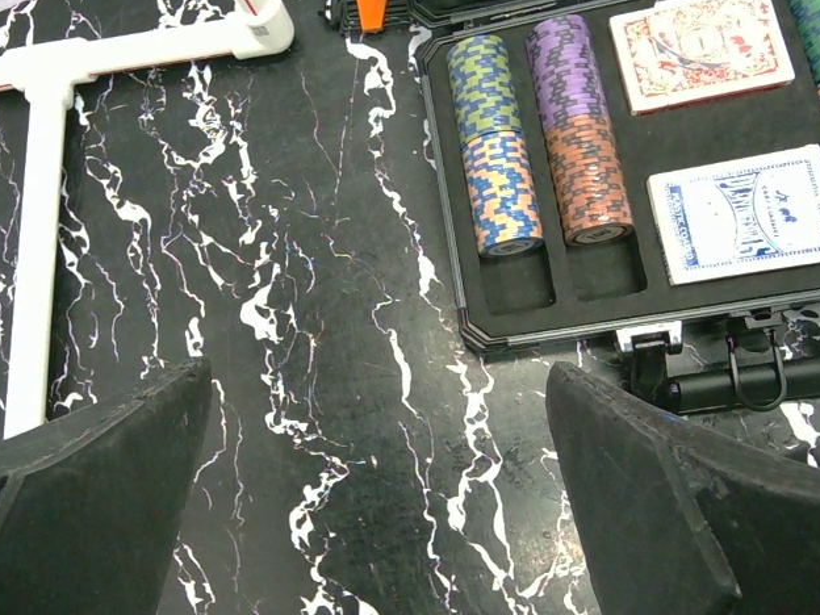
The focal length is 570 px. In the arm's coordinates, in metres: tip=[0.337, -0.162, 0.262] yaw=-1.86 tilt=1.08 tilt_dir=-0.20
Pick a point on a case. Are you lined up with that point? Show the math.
Case: pixel (560, 293)
Where the gripper would land if it went straight down: (438, 401)
Error right in the picture ~ 0.076 m
Error up in the picture ~ 0.060 m
Picture right, in the arm's axes = (cos(yaw), sin(yaw)) = (cos(-1.86), sin(-1.86)) = (-0.285, -0.958)
Picture up, in the arm's axes = (-sin(yaw), cos(yaw)) = (0.958, -0.285)
Move = error right * picture right + error up * picture up = 0.076 * (-0.285, -0.958) + 0.060 * (0.958, -0.285) = (0.036, -0.090) m
Target = tip + move = (0.337, -0.162) + (0.036, -0.090) = (0.373, -0.252) m
Length of the move = sqrt(0.036**2 + (-0.090)**2) = 0.097 m
Lined up (within 0.02 m)? 0.097 >= 0.02, so no
